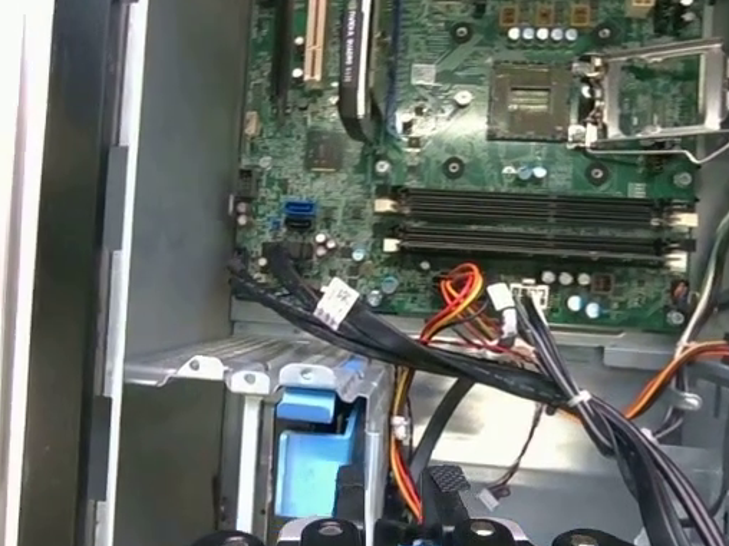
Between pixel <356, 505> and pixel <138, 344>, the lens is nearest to pixel <356, 505>.
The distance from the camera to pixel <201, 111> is 26.6 cm.
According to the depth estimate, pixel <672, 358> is 28.1 cm from the camera.
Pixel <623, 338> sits 30.6 cm from the camera.
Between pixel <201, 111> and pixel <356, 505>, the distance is 20.3 cm.
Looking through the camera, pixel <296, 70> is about 30.9 cm away.
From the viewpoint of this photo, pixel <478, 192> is 30.1 cm away.
